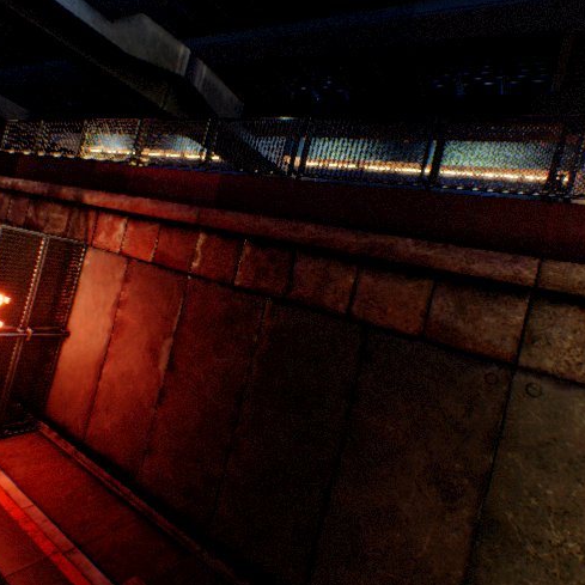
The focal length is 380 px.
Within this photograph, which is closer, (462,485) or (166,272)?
(462,485)

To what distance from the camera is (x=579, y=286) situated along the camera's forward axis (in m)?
4.94

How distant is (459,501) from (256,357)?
12.3 feet

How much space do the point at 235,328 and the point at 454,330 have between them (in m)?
3.90

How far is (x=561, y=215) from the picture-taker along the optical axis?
5.38m

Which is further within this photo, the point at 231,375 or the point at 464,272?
the point at 231,375

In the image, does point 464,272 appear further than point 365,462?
No

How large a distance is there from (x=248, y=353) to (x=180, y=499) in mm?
3259

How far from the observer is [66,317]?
10033 mm

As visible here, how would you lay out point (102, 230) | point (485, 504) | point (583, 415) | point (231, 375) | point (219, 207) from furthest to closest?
1. point (102, 230)
2. point (219, 207)
3. point (231, 375)
4. point (485, 504)
5. point (583, 415)

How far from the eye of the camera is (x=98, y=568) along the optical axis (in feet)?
20.7

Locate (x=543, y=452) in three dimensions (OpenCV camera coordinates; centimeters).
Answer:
(316, 200, 517)

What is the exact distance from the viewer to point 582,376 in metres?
5.01

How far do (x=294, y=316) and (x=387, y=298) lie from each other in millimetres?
1665

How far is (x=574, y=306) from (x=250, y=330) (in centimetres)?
496

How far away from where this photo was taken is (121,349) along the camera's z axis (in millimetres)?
8966

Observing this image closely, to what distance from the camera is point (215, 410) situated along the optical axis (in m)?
7.52

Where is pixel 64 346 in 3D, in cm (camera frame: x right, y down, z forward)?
(-606, 140, 995)

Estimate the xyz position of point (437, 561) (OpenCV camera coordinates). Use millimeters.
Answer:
(1964, 3660, 5635)

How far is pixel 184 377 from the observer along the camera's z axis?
7982mm

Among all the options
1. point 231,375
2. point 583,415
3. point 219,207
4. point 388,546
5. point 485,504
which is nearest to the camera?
point 583,415

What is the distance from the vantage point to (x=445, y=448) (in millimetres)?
5679

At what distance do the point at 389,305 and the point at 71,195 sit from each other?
911 centimetres
